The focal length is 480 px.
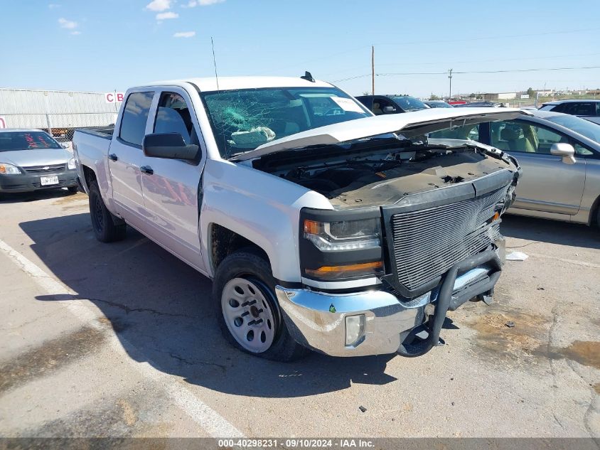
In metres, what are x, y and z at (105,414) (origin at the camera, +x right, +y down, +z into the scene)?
(-1.21, 1.18, 2.96)

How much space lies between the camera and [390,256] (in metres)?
2.74

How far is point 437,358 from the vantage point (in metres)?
3.46

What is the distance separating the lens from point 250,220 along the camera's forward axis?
3072 millimetres

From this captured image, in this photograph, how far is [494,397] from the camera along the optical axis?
9.82ft

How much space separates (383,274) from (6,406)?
8.42 ft

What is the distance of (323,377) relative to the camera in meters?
3.27

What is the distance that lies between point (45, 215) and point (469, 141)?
301 inches

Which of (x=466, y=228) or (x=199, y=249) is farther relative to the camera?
(x=199, y=249)

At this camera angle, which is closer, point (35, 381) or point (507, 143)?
point (35, 381)

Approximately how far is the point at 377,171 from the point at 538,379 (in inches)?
69.1

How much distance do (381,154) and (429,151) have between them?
41 centimetres

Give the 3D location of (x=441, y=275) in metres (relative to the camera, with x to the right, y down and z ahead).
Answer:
(0.90, 0.32, 3.04)

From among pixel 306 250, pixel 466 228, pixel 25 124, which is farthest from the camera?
pixel 25 124

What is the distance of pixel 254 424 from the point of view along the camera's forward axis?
283cm

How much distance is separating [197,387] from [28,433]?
1.01m

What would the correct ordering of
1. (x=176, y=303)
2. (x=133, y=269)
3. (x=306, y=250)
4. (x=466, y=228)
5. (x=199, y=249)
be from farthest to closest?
(x=133, y=269), (x=176, y=303), (x=199, y=249), (x=466, y=228), (x=306, y=250)

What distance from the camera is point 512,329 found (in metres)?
3.82

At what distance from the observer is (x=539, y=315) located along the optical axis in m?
4.03

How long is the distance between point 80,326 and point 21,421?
4.26 ft

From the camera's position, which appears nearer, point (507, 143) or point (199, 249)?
point (199, 249)

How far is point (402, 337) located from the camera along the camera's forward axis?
284 centimetres

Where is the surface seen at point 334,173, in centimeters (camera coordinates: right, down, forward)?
(24, -36, 331)
